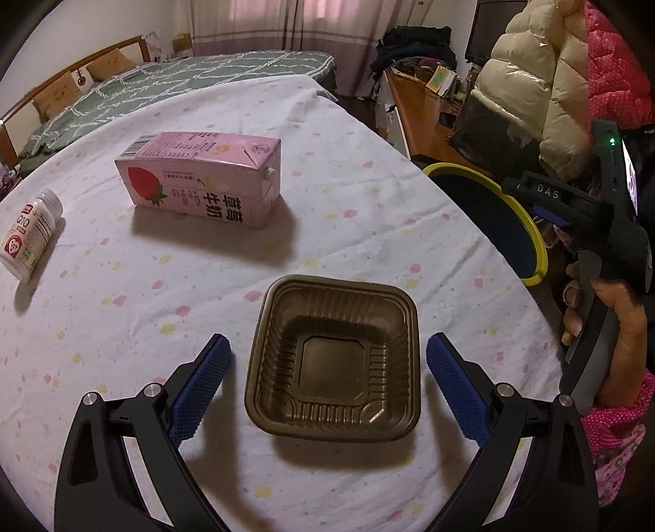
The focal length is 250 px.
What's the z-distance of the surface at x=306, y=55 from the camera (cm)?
142.4 cm
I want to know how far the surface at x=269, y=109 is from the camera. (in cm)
26.6 cm
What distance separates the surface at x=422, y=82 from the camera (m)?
1.314 m
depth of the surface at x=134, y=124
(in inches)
8.7 in
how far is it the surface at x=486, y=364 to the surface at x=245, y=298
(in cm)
15.4 cm
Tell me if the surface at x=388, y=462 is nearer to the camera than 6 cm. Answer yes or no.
no
